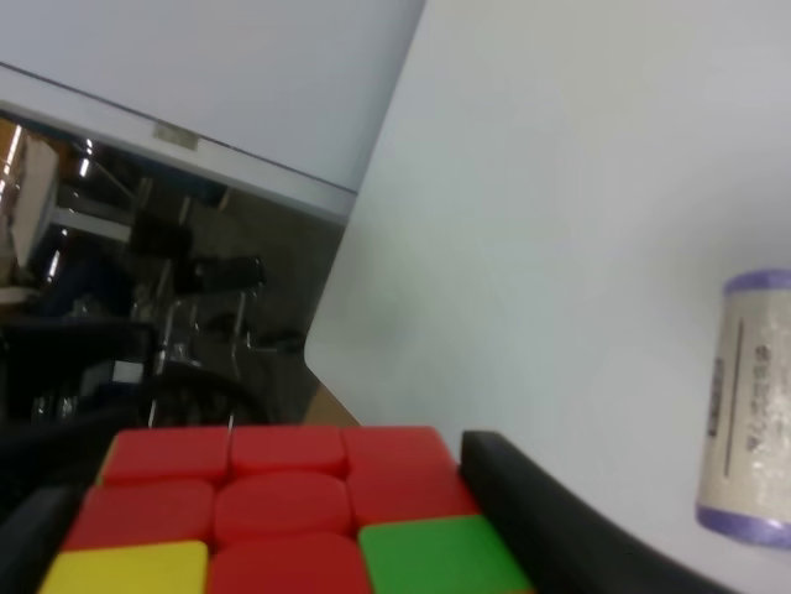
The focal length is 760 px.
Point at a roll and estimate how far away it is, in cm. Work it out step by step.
Pixel: (749, 407)
Endpoints: (743, 274), (743, 542)
Size in the image = 542 - 274 = 268 px
True size: about 12.5 cm
Distance = focal length * true size / size in the image = 760 * 12.5 / 268 = 35.4 cm
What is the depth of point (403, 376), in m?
0.669
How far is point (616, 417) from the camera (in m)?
0.457
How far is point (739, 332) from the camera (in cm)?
36.2
